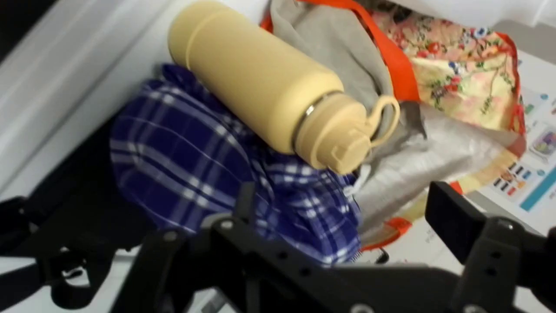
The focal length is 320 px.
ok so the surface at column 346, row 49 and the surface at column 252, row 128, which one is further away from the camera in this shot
The surface at column 346, row 49, it's more distant.
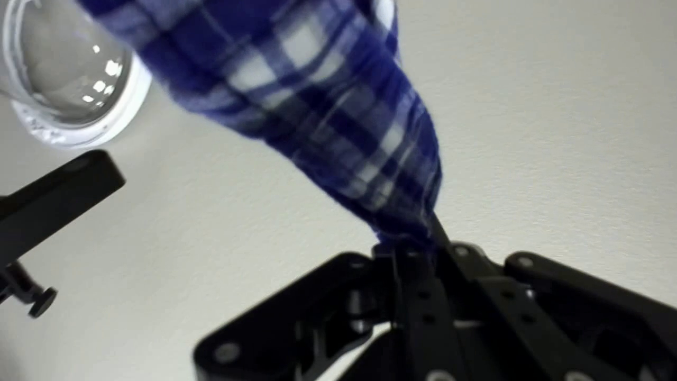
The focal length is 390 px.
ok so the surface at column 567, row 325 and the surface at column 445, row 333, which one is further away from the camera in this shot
The surface at column 567, row 325, it's more distant.
